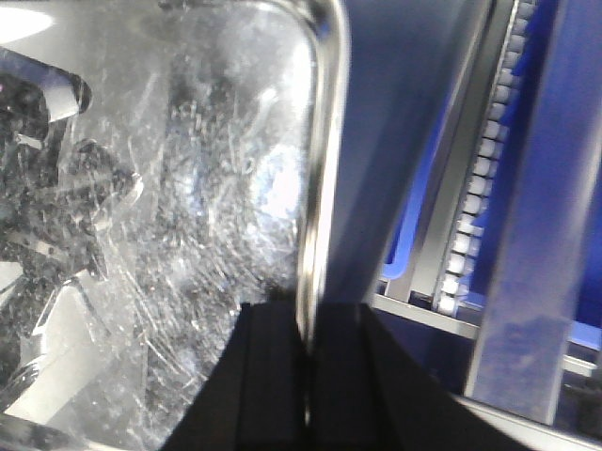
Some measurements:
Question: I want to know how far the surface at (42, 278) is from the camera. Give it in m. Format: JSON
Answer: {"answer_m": 0.168}

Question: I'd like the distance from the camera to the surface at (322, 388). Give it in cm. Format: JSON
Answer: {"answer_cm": 8.3}

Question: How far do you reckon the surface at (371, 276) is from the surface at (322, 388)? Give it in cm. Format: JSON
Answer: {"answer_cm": 6.1}

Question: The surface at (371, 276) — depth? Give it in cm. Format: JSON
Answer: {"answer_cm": 14.0}

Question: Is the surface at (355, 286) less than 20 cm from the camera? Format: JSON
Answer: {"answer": true}

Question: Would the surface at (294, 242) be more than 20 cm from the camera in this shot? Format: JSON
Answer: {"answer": false}

